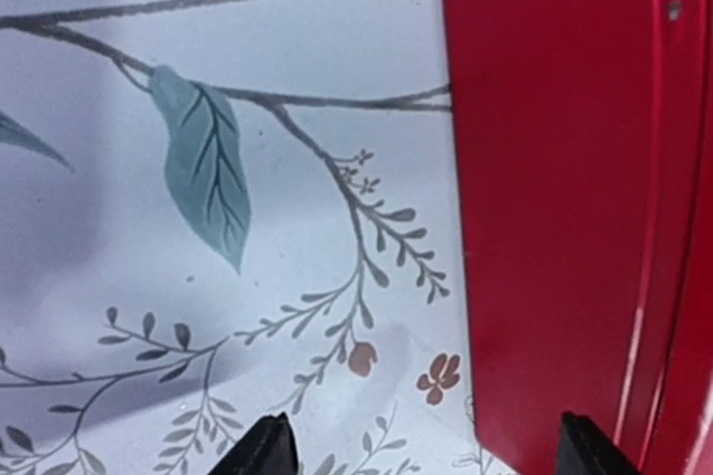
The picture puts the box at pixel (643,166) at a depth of 8.7cm.
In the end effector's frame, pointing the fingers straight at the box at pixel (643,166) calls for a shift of 3.8cm to the right and 5.1cm up.
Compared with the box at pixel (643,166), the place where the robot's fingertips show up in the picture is lower.
